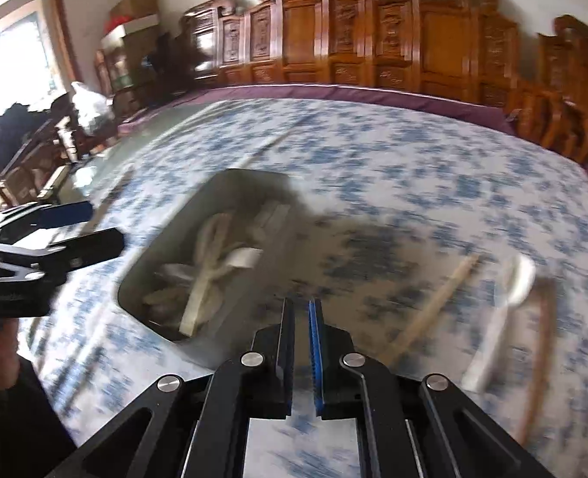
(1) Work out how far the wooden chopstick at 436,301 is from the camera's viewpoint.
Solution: 21.8 centimetres
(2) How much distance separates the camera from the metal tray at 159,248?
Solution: 25.6 centimetres
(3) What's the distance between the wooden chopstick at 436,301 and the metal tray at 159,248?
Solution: 28.1 centimetres
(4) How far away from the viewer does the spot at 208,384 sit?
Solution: 7.2 centimetres
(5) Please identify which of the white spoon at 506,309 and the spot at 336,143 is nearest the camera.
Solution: the white spoon at 506,309
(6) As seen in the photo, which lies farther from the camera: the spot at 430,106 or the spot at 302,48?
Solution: the spot at 302,48
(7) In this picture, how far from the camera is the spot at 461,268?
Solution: 23.6 centimetres
